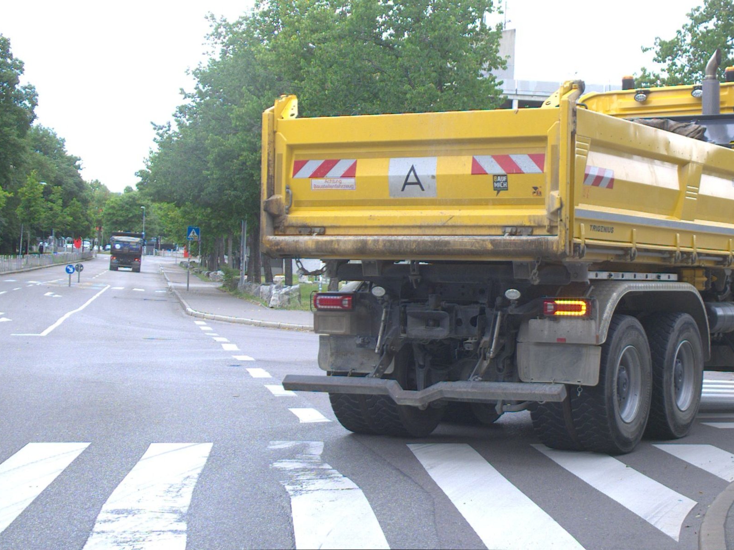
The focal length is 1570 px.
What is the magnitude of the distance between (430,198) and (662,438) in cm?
314

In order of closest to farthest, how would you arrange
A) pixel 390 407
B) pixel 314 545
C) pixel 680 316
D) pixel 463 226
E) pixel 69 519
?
pixel 314 545, pixel 69 519, pixel 463 226, pixel 390 407, pixel 680 316

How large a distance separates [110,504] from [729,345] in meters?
7.42

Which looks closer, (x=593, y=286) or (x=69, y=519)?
(x=69, y=519)

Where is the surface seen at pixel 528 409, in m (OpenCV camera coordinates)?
(1.23, 1.03, 12.05)

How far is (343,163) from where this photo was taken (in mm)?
11719

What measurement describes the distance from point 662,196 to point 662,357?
135cm

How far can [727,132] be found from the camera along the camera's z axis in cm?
1578

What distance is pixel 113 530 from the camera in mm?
8785

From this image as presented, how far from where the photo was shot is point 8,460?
11.4 metres

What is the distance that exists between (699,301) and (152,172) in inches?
2232

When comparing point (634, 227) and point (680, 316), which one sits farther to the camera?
point (680, 316)

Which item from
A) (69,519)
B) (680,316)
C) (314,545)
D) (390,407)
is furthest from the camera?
(680,316)

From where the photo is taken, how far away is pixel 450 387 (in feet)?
41.1

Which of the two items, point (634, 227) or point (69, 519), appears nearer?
point (69, 519)

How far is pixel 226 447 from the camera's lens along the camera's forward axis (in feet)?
40.3

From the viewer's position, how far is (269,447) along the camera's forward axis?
1234 centimetres

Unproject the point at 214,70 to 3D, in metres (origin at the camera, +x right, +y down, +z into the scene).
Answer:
(-5.77, -7.72, 59.62)

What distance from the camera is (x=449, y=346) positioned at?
12.7 m

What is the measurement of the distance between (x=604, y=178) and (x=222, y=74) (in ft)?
158

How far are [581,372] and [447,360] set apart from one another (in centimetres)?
153

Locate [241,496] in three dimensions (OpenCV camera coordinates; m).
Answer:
(-0.79, 1.39, 9.96)

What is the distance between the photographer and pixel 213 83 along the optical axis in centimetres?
6072
